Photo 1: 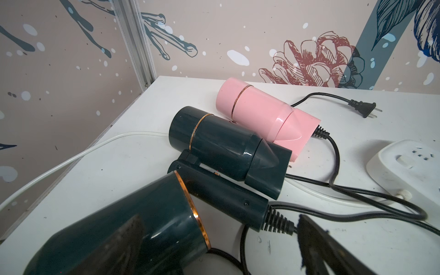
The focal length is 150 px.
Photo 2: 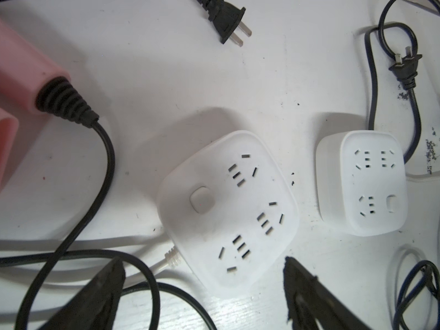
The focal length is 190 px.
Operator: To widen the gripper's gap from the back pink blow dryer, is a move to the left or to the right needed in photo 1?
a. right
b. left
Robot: b
